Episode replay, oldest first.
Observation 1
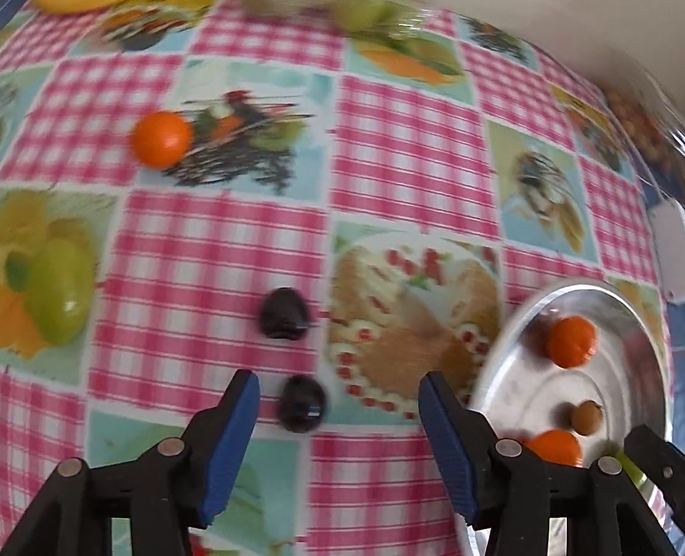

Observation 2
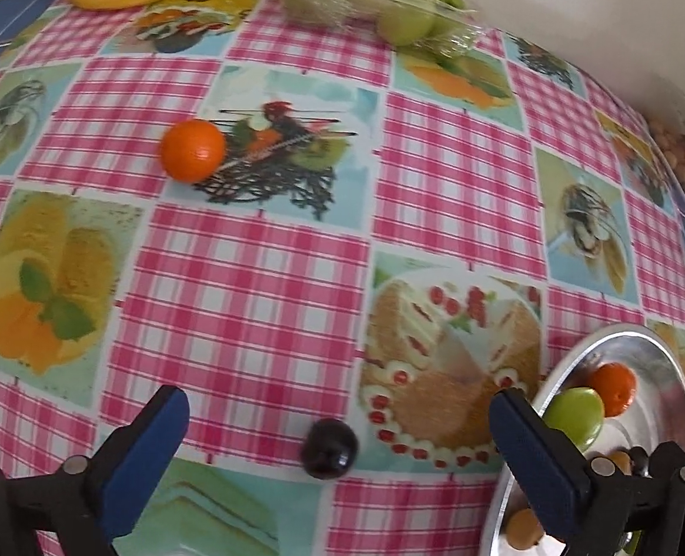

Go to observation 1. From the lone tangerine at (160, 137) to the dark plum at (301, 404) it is 15.8 centimeters.
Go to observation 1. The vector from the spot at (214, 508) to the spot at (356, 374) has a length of 12.8 centimeters.
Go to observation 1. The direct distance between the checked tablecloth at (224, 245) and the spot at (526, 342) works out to 19.7 centimeters.
